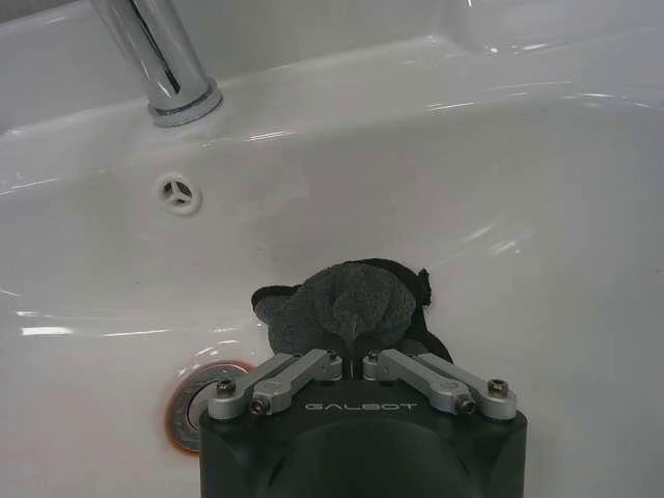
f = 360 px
Between the chrome faucet at (157,57) and the spot at pixel (269,70), the distance is 7.1 cm.
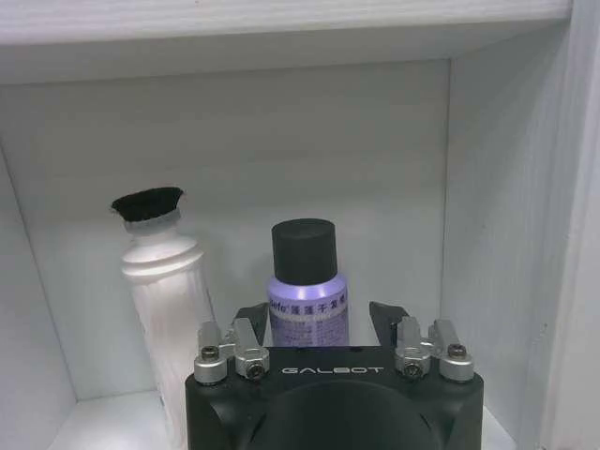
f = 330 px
Between the spot at pixel (378,220) and the white facial cleanser tube at (168,281), the distance is 14.2 cm.
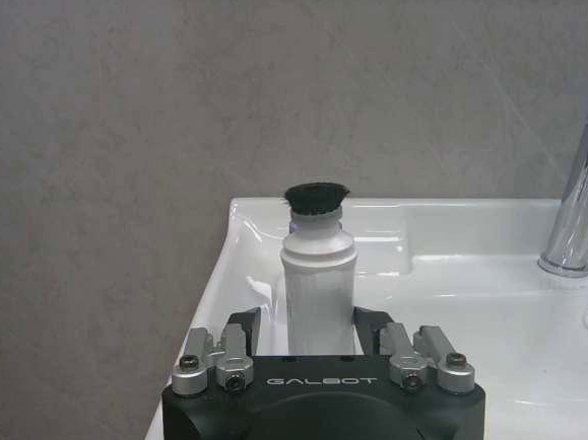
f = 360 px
Between the spot at pixel (99,209) and the spot at pixel (463,83), the distance is 46.0 cm.
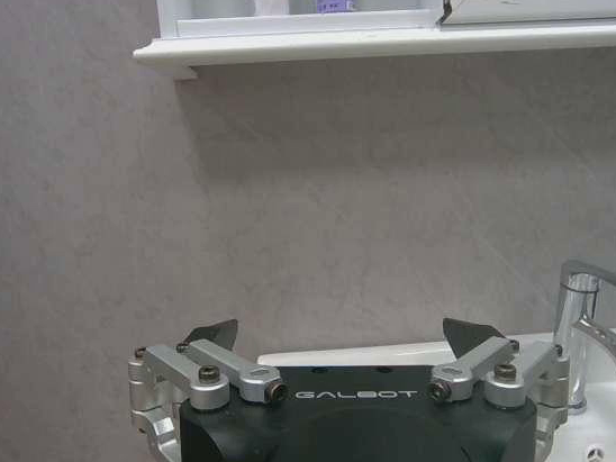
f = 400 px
Between the faucet at (587,315) and the spot at pixel (292,332), the distance is 35.9 cm.
